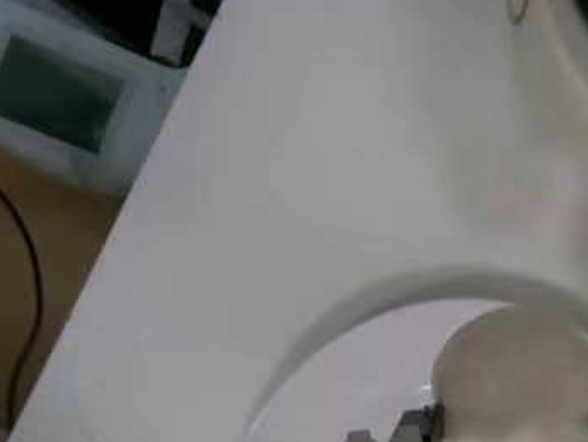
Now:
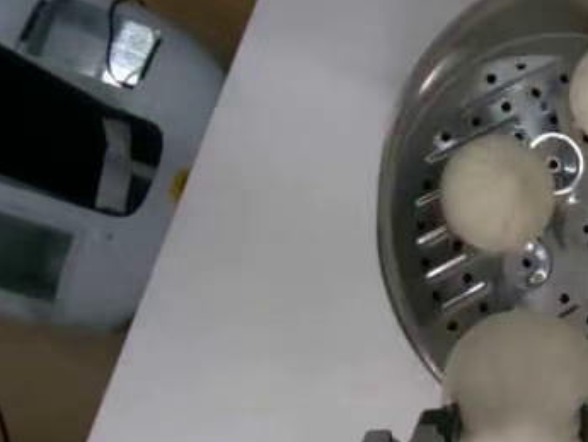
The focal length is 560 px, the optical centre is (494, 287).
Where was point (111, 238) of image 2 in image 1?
[164, 90]
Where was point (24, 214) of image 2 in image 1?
[76, 55]
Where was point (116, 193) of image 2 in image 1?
[173, 42]
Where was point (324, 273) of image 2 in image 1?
[429, 30]
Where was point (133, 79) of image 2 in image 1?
out of view
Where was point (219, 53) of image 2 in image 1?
out of view
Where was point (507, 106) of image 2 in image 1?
out of view
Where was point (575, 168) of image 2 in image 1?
out of view
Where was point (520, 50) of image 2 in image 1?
out of view
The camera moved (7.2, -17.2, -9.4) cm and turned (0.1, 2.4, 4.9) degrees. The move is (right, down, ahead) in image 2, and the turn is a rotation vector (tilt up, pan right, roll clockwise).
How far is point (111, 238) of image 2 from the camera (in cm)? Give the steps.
Match in image 1: (164, 90)
Lens distortion: small
Corrected for the turn = (164, 90) rotated by (-0.1, -2.4, -4.9) degrees = (116, 117)
Shift in y = 117 - 238 = -121 px
Pixels from centre = 117 - 287 = -170 px
Depth = (focal length × move down - pixels from centre × move ahead) / shift = (560 × (-17.2) - (-170) × (-9.4)) / (-121) = (-9632 - 1598) / (-121) = -11230 / (-121) = 92.8 cm
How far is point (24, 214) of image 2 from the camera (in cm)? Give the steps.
Match in image 1: (76, 55)
Lens distortion: small
Corrected for the turn = (76, 55) rotated by (-0.1, -2.4, -4.9) degrees = (19, 87)
Shift in y = 87 - 214 = -127 px
Pixels from centre = 87 - 287 = -200 px
Depth = (focal length × move down - pixels from centre × move ahead) / shift = (560 × (-17.2) - (-200) × (-9.4)) / (-127) = (-9632 - 1880) / (-127) = -11512 / (-127) = 90.6 cm
